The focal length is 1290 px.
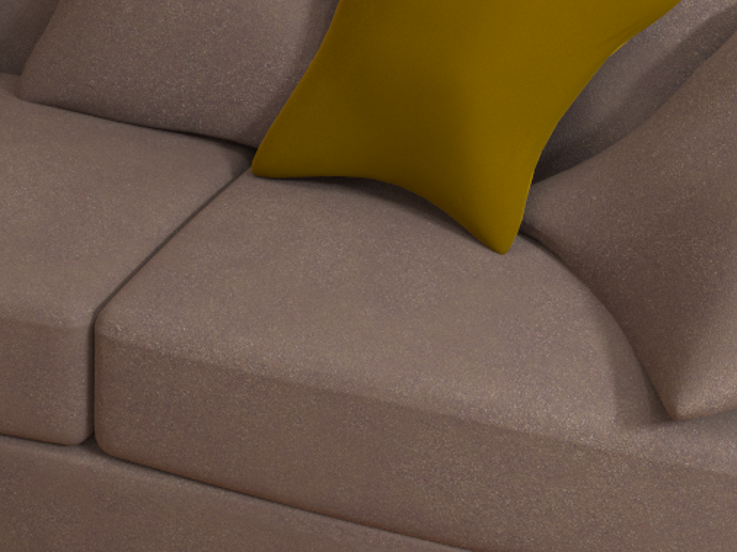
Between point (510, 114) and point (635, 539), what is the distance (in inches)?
26.6

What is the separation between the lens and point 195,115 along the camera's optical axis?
94.2 inches

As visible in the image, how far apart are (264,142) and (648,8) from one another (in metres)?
0.70

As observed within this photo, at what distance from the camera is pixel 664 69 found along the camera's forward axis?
84.2 inches

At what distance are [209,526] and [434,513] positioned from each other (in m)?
0.34

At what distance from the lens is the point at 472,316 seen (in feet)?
5.98

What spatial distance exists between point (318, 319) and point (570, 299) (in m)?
0.38

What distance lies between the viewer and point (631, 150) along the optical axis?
6.45 feet

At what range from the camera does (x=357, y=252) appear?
197 cm

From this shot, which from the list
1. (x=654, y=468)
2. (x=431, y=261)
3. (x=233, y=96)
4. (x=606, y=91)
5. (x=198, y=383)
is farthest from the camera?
(x=233, y=96)

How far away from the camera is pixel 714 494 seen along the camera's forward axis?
1.64 m

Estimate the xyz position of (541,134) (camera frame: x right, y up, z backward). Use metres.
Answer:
(0.27, 0.22, -2.02)

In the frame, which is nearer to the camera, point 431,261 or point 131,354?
point 131,354

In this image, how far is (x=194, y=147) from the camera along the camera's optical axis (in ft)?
7.86

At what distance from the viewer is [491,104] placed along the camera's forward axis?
1.99 m

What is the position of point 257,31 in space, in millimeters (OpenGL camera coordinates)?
(-200, 439, -2307)

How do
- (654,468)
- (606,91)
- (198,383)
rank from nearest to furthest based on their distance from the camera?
1. (654,468)
2. (198,383)
3. (606,91)

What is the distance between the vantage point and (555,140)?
87.4 inches

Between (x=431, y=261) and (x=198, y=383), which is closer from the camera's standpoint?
(x=198, y=383)

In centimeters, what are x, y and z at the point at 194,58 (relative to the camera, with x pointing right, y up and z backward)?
(-32, 40, -235)

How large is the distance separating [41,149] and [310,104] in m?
0.48

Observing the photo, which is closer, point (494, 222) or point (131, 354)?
point (131, 354)

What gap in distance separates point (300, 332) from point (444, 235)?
1.26 ft
